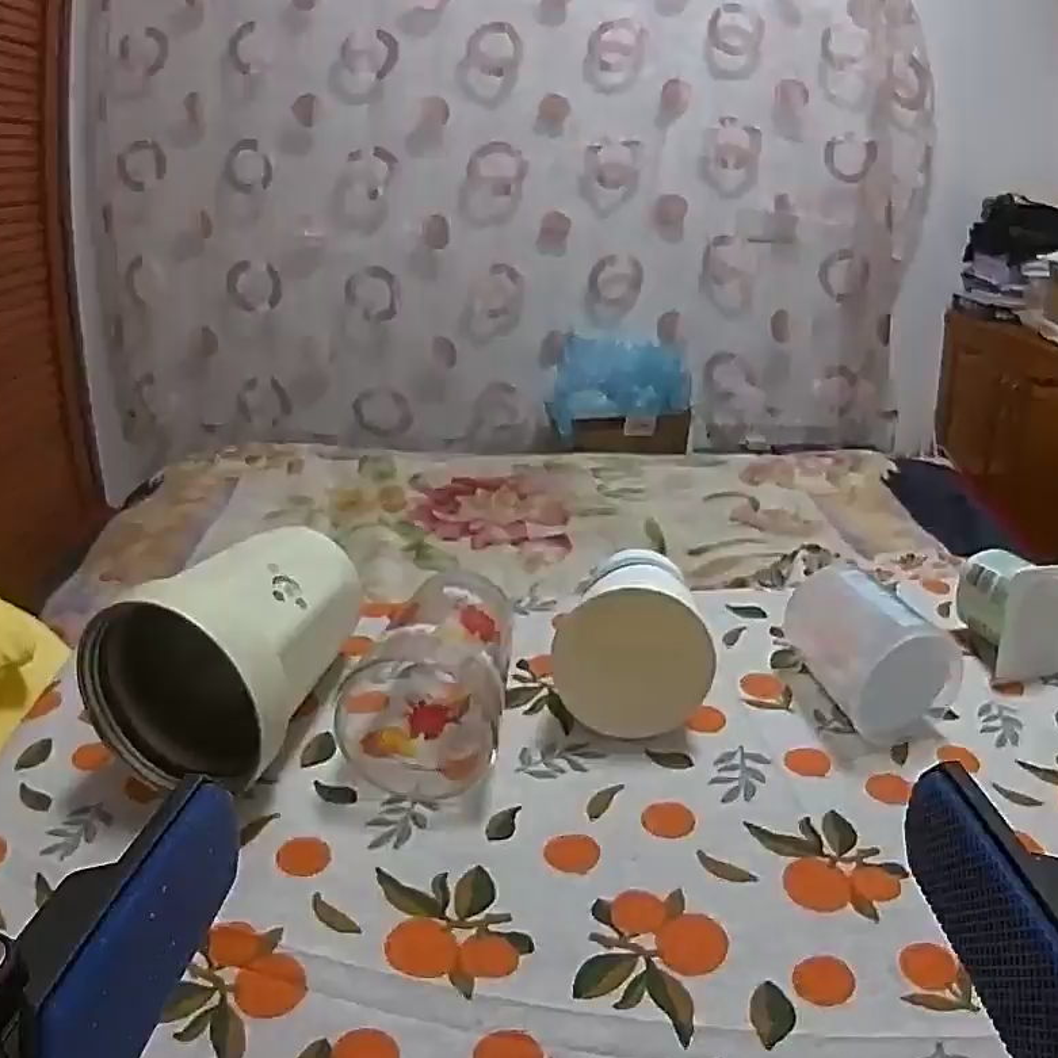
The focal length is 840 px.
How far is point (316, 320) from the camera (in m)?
2.098
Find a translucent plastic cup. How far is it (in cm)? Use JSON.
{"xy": [875, 659], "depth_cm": 33.7}
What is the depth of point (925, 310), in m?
2.242
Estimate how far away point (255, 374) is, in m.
2.132
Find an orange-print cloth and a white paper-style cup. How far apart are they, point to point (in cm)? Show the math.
Orange-print cloth: pixel (577, 977), depth ≈ 24.2 cm
White paper-style cup: pixel (634, 645), depth ≈ 34.9 cm
Offset across the image ≈ 9.9 cm
Depth offset = 34.9 - 24.2 = 10.7 cm
Total distance = √(offset across the image² + depth offset²) = √(9.9² + 10.7²) = 14.6 cm
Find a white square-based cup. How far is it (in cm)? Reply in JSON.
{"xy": [1031, 618], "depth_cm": 38.9}
